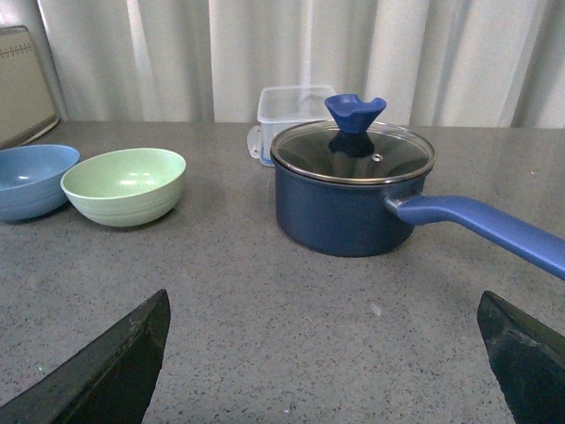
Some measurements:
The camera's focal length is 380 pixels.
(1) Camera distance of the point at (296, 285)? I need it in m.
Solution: 0.349 metres.
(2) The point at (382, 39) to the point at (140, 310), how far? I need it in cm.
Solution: 71.0 centimetres.
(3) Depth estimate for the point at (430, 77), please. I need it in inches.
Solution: 28.5 inches.
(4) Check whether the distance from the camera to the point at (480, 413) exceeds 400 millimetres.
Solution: Nope.
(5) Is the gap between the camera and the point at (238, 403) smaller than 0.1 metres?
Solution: Nope.
